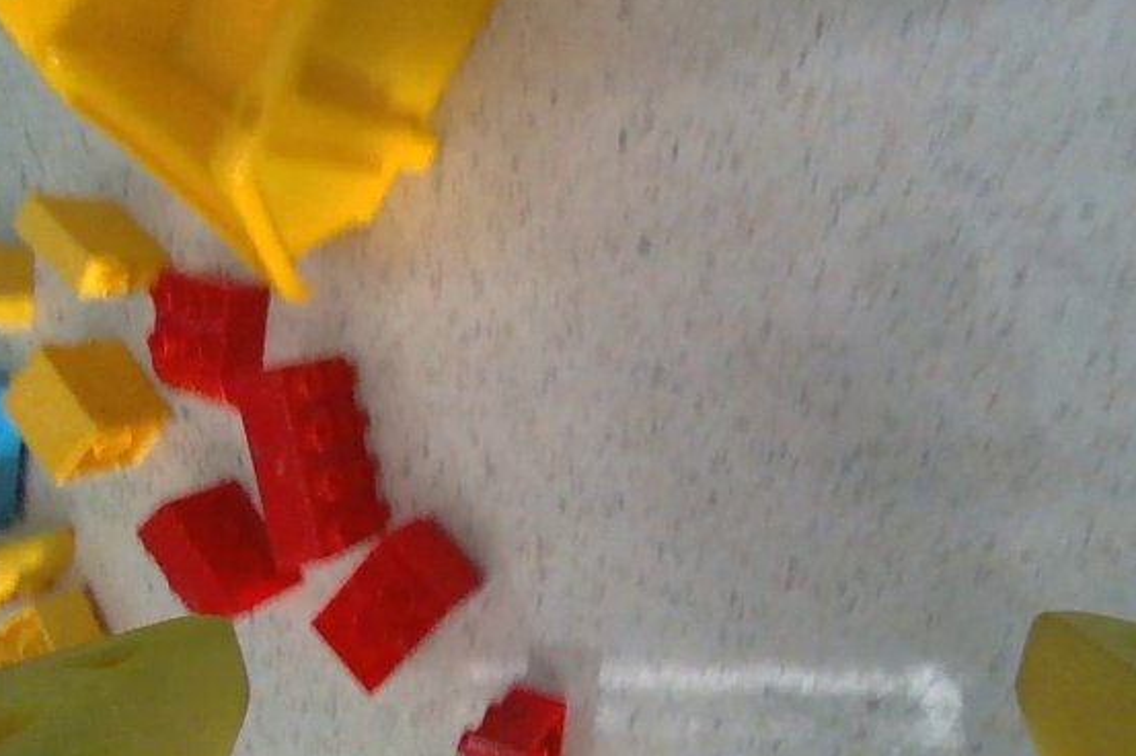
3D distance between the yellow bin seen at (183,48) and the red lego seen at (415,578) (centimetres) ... 19.8
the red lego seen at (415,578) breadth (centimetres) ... 3.0
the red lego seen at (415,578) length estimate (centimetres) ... 5.1
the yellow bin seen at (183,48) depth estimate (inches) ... 10.9
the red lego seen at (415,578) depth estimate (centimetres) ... 24.4
